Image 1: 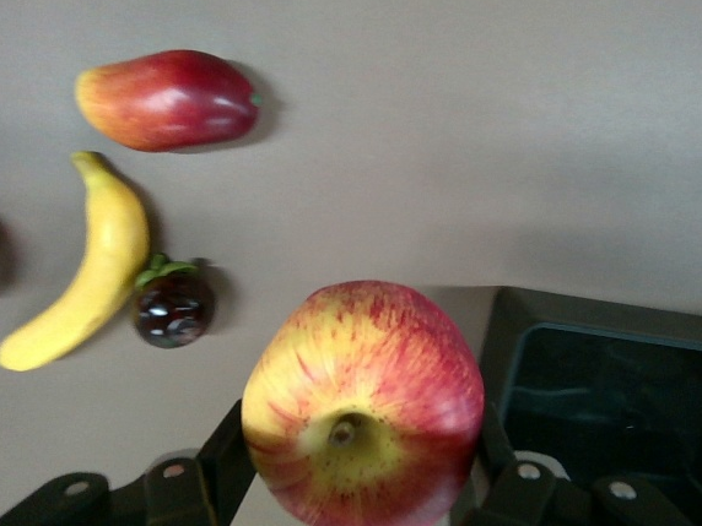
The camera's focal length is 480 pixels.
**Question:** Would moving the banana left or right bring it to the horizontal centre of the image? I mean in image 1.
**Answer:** right

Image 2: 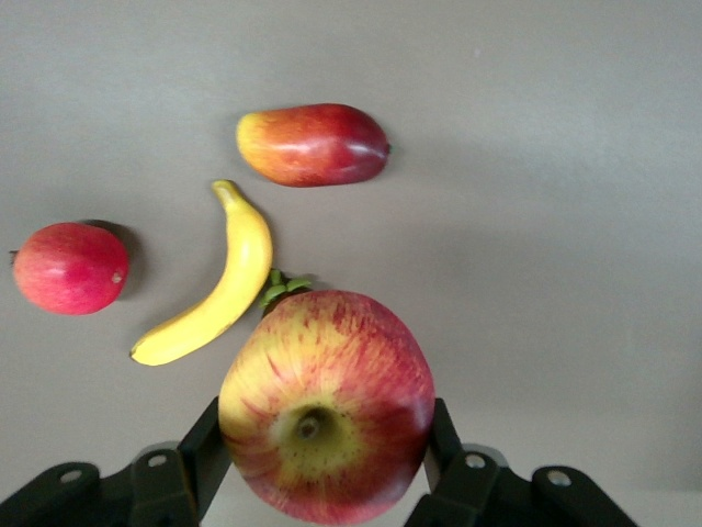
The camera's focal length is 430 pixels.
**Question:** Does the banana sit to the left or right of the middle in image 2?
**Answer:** left

